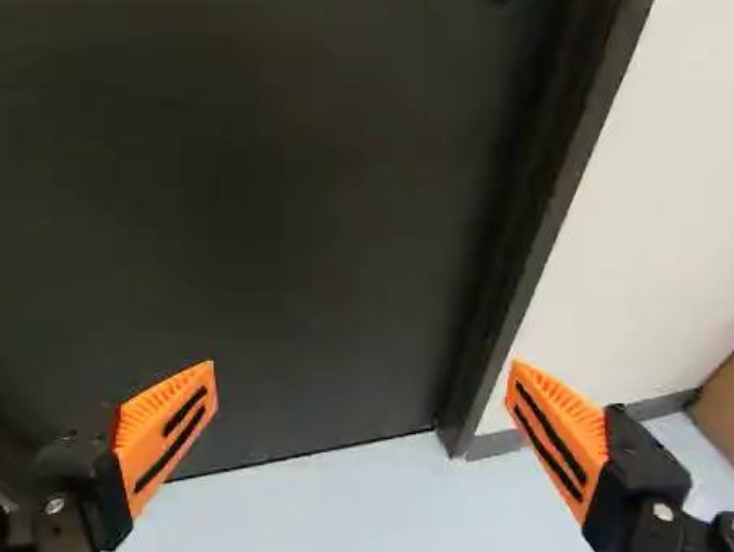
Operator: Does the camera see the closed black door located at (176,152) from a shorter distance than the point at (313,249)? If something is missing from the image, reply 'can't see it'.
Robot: yes
